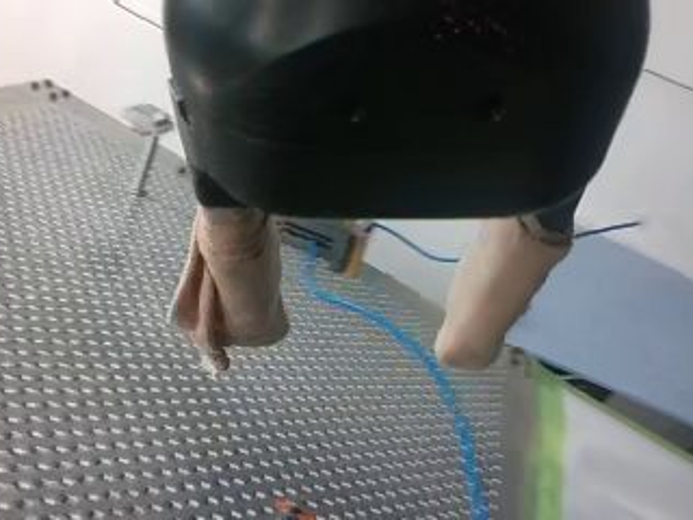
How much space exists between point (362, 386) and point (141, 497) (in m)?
0.29

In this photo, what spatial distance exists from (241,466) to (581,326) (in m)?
0.68

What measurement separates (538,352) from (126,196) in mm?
591

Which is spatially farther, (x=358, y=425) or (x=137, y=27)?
(x=137, y=27)

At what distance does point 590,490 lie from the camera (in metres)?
0.72

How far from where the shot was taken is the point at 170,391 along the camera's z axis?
1.848 feet

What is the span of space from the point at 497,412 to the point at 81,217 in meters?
0.52

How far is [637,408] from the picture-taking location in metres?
0.94

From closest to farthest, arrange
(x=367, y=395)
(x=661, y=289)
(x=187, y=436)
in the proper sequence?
1. (x=187, y=436)
2. (x=367, y=395)
3. (x=661, y=289)

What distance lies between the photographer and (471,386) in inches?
31.22

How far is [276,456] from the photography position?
1.817 ft

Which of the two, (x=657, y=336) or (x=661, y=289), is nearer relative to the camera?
(x=657, y=336)

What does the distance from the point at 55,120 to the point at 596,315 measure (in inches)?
34.07

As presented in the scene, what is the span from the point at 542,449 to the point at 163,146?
0.66 m

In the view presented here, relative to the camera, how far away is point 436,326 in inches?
34.85

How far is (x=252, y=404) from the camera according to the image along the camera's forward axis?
1.949 ft

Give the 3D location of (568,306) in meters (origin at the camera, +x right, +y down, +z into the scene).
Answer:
(0.358, 0.075, 1.071)

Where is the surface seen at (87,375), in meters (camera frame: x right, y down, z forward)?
(-0.212, 0.095, 0.534)

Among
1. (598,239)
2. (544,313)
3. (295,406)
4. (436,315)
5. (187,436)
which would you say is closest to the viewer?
(187,436)

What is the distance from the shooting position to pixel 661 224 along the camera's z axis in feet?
4.57

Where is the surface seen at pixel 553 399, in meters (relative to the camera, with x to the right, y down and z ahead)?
(0.269, 0.182, 0.860)

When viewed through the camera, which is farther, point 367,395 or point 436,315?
point 436,315

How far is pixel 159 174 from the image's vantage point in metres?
0.89
